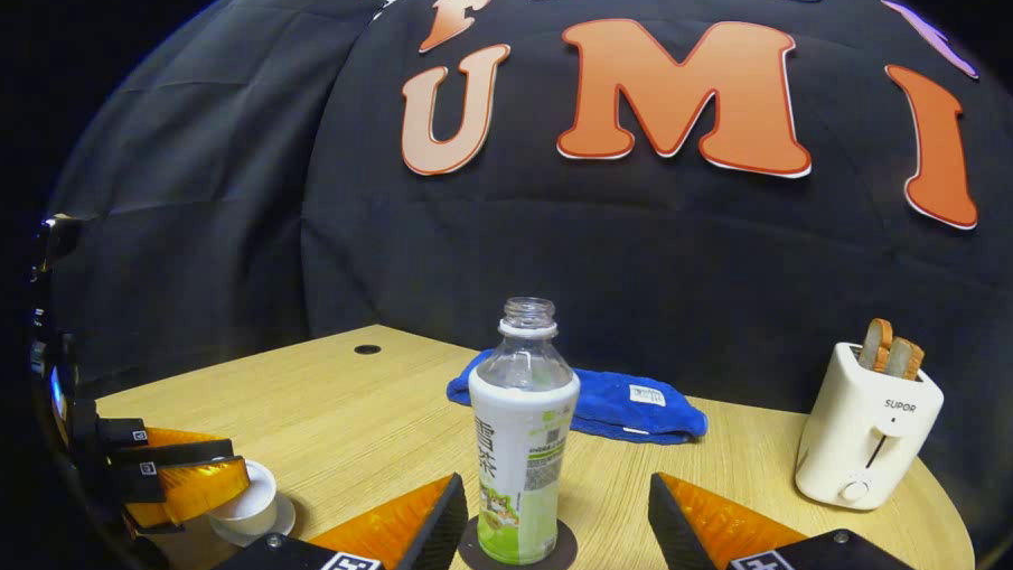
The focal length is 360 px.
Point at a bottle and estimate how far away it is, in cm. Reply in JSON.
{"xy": [519, 451], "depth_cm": 18.2}
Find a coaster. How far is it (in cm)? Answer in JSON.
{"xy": [517, 564], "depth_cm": 22.8}
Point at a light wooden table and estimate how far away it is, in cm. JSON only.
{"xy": [338, 409], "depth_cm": 45.7}
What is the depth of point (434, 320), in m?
0.794
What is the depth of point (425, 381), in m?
0.589
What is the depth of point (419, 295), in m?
0.797
